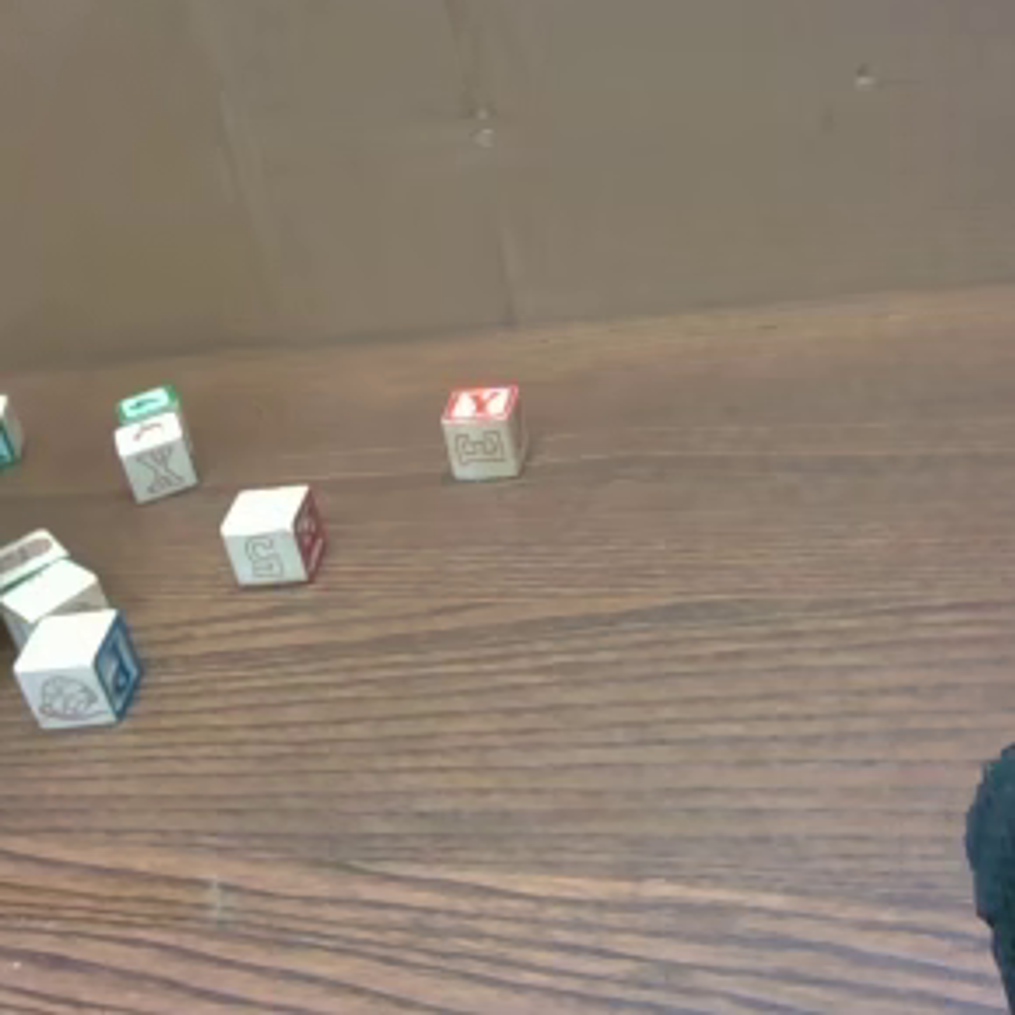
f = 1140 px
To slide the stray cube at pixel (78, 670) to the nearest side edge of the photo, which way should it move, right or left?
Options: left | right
left
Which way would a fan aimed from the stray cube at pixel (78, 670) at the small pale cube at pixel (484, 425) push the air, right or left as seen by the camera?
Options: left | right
right
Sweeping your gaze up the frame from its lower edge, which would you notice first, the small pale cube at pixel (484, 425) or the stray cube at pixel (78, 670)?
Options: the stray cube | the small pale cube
the stray cube
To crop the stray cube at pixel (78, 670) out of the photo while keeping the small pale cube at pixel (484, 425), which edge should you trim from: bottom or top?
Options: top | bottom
bottom
